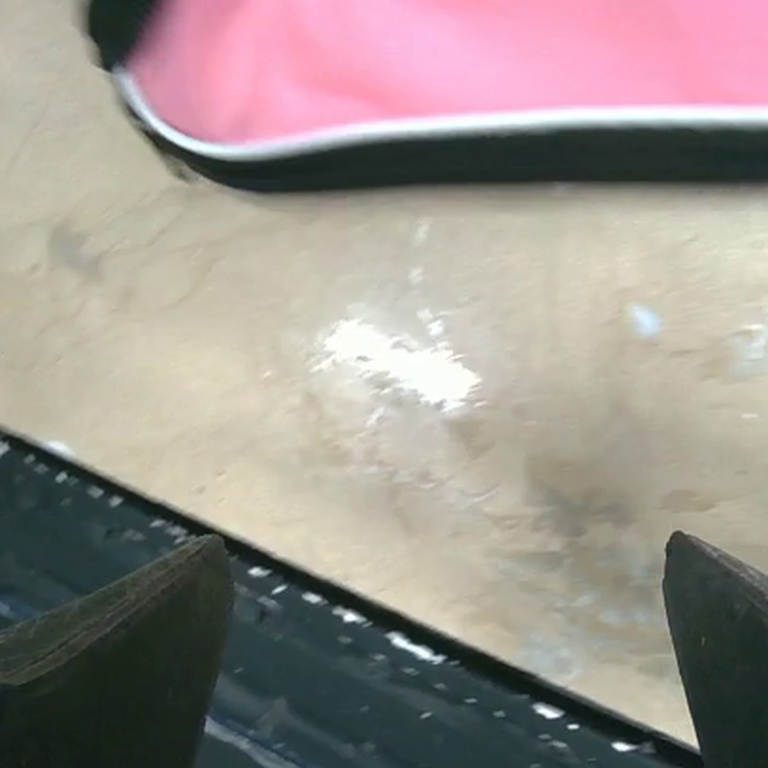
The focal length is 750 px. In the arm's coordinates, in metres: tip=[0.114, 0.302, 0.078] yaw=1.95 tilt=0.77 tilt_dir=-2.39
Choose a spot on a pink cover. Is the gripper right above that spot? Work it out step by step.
Pink cover: pixel (246, 74)
Going straight down, the gripper lands at: (526, 489)
Gap right in the picture ≈ -0.082 m
Gap up in the picture ≈ 0.117 m
Picture right, in the arm's axes = (cos(yaw), sin(yaw)) = (cos(1.95), sin(1.95)) = (-0.370, 0.929)
Picture up, in the arm's axes = (-sin(yaw), cos(yaw)) = (-0.929, -0.370)
Move = gap right × picture right + gap up × picture up = -0.082 × (-0.370, 0.929) + 0.117 × (-0.929, -0.370) = (-0.078, -0.119) m
New position = tip + move = (0.114, 0.302) + (-0.078, -0.119) = (0.036, 0.183) m
Length of the move = √((-0.078)² + (-0.119)²) = 0.142 m
Lined up (within 0.02 m)? 0.142 ≥ 0.02, so no
